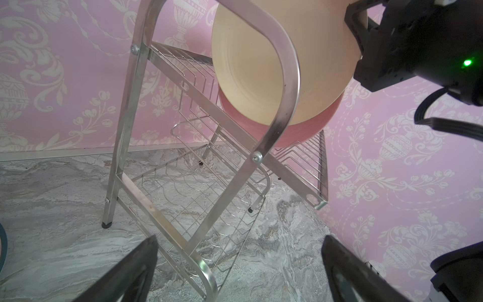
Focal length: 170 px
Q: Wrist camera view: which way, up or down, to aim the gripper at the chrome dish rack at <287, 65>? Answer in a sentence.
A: To face the chrome dish rack at <287, 65> head-on, the arm should shift in its camera frame up.
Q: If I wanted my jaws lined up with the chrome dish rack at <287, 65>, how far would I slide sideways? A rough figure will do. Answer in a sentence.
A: Laterally, the chrome dish rack at <287, 65> lies away from the gripper tips by 34 mm right.
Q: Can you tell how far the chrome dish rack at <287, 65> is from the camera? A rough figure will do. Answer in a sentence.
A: The distance from the camera to the chrome dish rack at <287, 65> is 119 mm.
